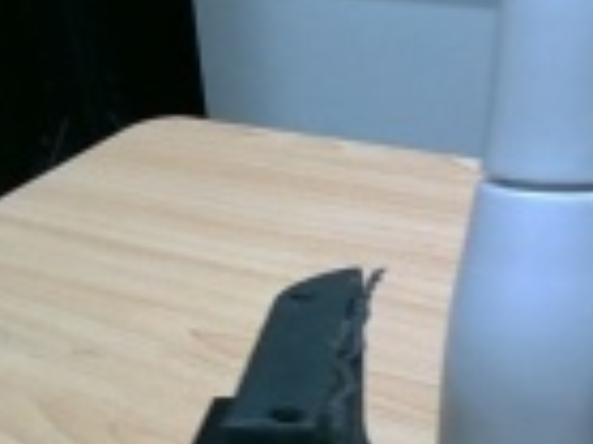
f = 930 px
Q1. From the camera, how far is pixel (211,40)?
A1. Looks like 161 centimetres.

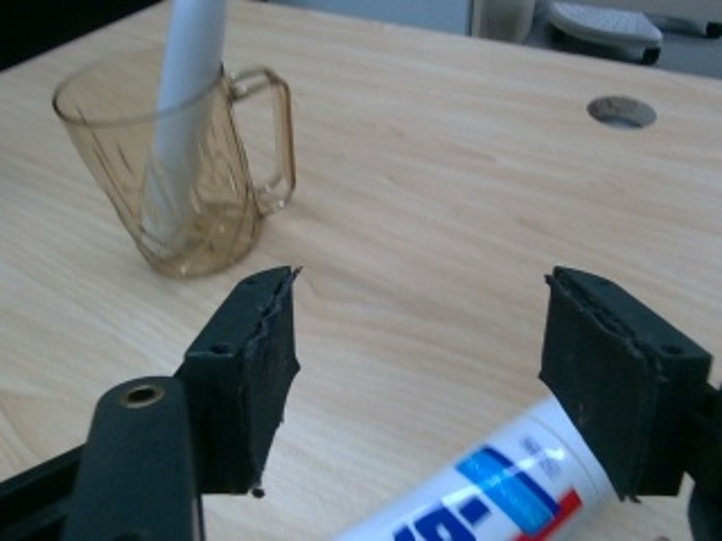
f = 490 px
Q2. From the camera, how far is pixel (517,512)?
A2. Looks like 15 centimetres.

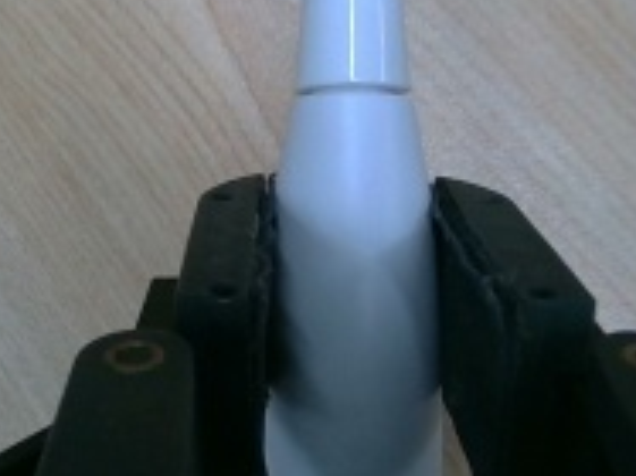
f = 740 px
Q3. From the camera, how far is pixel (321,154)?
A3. Looks like 9 centimetres.

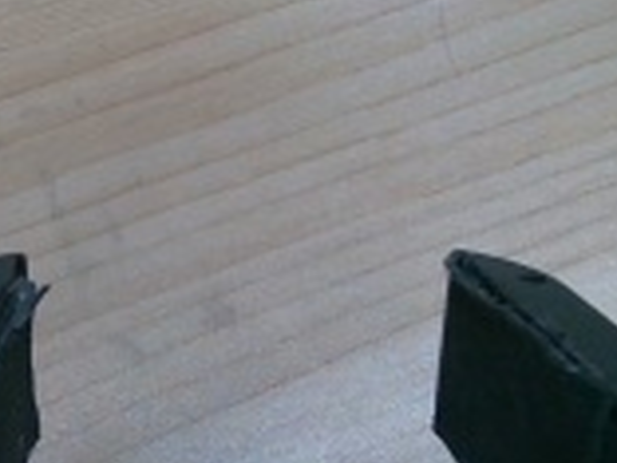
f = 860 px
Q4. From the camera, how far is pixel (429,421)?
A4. Looks like 14 centimetres.

